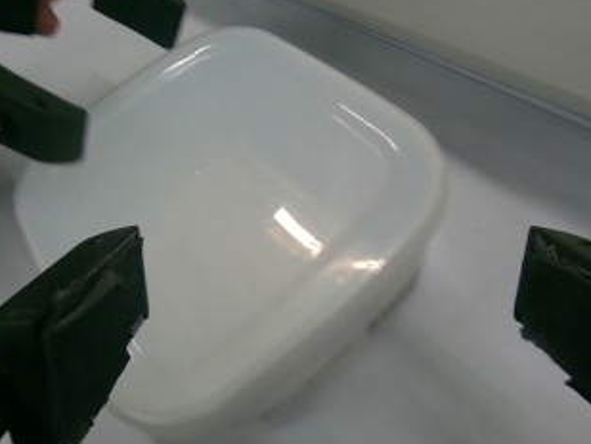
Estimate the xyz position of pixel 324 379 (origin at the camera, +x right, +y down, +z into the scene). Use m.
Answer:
(0.011, 0.058, 0.154)

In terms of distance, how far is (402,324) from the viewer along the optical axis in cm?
15.7

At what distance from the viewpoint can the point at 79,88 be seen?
0.275 m

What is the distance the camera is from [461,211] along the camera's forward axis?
0.175 m

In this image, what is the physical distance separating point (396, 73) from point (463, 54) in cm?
3.5

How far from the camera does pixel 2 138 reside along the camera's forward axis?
12.4cm

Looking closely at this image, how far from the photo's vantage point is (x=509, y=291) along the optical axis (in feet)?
0.508

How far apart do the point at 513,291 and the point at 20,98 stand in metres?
0.175

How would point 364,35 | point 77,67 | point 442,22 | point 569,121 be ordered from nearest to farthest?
1. point 569,121
2. point 442,22
3. point 364,35
4. point 77,67

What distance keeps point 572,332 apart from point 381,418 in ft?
0.279

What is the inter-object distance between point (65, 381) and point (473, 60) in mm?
207

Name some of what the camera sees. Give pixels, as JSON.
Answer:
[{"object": "container", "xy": [241, 209]}]

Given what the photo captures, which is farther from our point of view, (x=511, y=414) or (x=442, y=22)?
(x=442, y=22)

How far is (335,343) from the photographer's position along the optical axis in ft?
0.520

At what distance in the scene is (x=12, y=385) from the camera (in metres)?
0.057

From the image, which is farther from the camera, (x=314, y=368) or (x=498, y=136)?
(x=498, y=136)

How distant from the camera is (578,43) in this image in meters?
0.184

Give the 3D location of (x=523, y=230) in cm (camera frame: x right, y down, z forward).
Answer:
(9.0, 0.3, 16.5)
